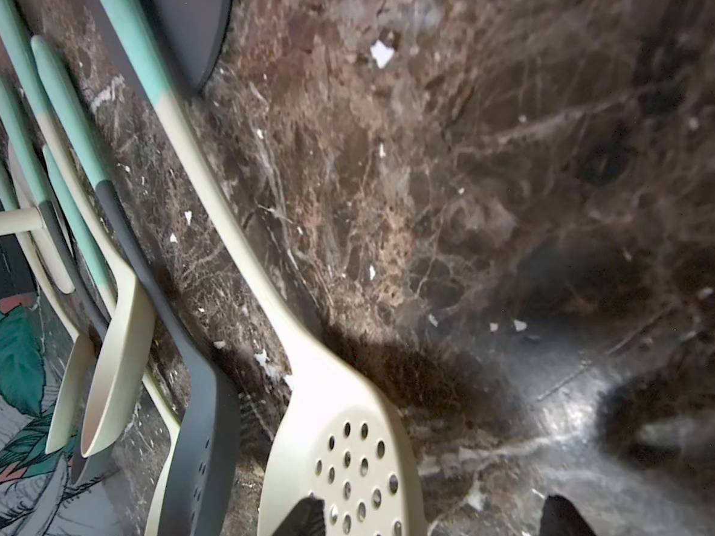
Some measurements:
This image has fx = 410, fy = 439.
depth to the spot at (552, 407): 101mm.
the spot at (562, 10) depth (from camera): 80mm.
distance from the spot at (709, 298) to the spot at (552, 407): 46mm.
